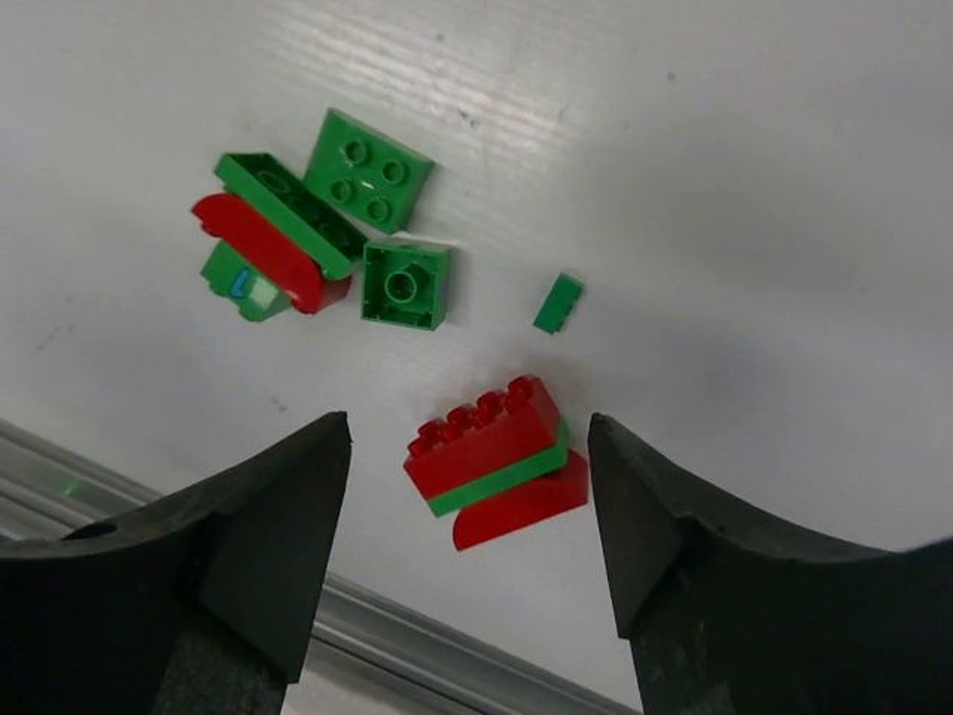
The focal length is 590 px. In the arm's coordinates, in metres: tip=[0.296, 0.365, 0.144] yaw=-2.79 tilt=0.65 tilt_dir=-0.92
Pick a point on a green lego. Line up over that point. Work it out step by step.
Green lego: pixel (362, 172)
Going straight down, the gripper lands at: (532, 336)
Gap right in the image ≈ -0.063 m
Gap up in the image ≈ 0.067 m
Image right, in the arm's axes = (cos(yaw), sin(yaw)) = (cos(-2.79), sin(-2.79)) = (-0.939, -0.344)
Image up, in the arm's axes = (-sin(yaw), cos(yaw)) = (0.344, -0.939)
Move = gap right * image right + gap up * image up = -0.063 * (-0.939, -0.344) + 0.067 * (0.344, -0.939) = (0.082, -0.041) m
Target = tip + move = (0.296, 0.365) + (0.082, -0.041) = (0.378, 0.324) m
Distance to move = sqrt(0.082^2 + (-0.041)^2) = 0.092 m
Lined up to begin with (within 0.02 m)? 0.092 >= 0.02, so no
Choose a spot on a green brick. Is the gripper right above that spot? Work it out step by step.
Green brick: pixel (405, 274)
Going straight down, the gripper lands at: (532, 336)
Gap right in the image ≈ -0.046 m
Gap up in the image ≈ 0.028 m
Image right, in the arm's axes = (cos(yaw), sin(yaw)) = (cos(-2.79), sin(-2.79)) = (-0.939, -0.344)
Image up, in the arm's axes = (-sin(yaw), cos(yaw)) = (0.344, -0.939)
Move = gap right * image right + gap up * image up = -0.046 * (-0.939, -0.344) + 0.028 * (0.344, -0.939) = (0.053, -0.010) m
Target = tip + move = (0.296, 0.365) + (0.053, -0.010) = (0.349, 0.355) m
Distance to move = sqrt(0.053^2 + (-0.010)^2) = 0.054 m
Lined up (within 0.02 m)? 0.054 >= 0.02, so no
